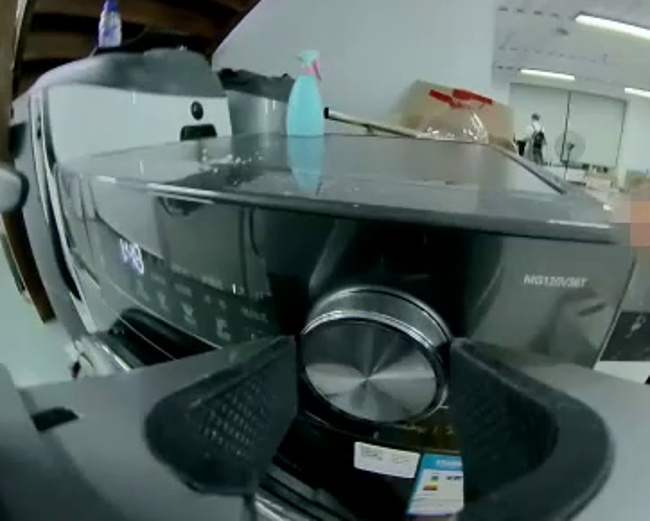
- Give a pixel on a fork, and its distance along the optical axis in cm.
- I don't see a fork.
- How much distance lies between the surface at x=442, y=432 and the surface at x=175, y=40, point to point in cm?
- They're about 92.2 centimetres apart.
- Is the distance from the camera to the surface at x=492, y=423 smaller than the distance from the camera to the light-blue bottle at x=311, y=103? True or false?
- true
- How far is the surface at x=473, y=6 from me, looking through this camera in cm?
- I'd say 99.9 centimetres.
